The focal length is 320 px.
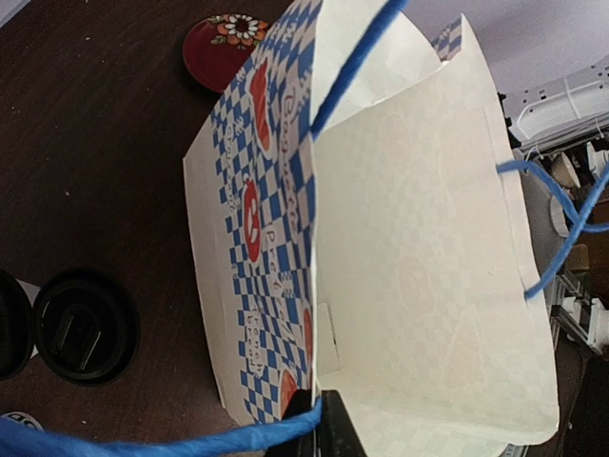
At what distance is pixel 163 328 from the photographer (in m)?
0.305

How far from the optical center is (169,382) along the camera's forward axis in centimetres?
29.7

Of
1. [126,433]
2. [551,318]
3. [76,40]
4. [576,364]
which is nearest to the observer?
[126,433]

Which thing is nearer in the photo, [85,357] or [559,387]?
[85,357]

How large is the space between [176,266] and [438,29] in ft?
1.964

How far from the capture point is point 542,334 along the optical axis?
155 mm

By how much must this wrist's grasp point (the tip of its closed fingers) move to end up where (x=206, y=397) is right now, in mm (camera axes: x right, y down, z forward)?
(-118, 122, 217)

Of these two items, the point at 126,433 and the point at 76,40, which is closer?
the point at 126,433

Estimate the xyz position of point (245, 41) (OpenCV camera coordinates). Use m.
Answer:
(-0.096, -0.279, 0.390)

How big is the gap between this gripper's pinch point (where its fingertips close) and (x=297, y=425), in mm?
25

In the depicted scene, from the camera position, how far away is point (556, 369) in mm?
629

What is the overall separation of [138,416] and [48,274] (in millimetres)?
181

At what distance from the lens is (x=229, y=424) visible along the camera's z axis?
1.030 feet

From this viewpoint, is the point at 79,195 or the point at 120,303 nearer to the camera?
the point at 120,303

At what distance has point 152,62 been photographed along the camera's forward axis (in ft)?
1.114

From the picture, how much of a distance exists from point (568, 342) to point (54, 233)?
3.658 feet

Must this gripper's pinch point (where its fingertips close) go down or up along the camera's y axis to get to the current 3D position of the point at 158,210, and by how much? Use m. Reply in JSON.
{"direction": "up", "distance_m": 0.083}

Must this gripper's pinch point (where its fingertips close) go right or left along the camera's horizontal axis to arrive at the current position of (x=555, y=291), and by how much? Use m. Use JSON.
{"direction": "right", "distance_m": 0.608}

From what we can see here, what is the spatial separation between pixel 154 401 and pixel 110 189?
235 millimetres

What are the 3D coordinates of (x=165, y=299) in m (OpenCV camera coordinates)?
(-0.157, 0.065, 0.311)

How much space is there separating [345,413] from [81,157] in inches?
14.66

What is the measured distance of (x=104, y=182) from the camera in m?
0.300

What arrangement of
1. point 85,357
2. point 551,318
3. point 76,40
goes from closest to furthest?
point 85,357
point 76,40
point 551,318

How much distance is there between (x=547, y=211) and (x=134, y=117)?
89.8cm

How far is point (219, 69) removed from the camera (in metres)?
0.368

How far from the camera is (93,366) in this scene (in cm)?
17.5

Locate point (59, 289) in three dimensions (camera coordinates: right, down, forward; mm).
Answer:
(-175, 36, 172)
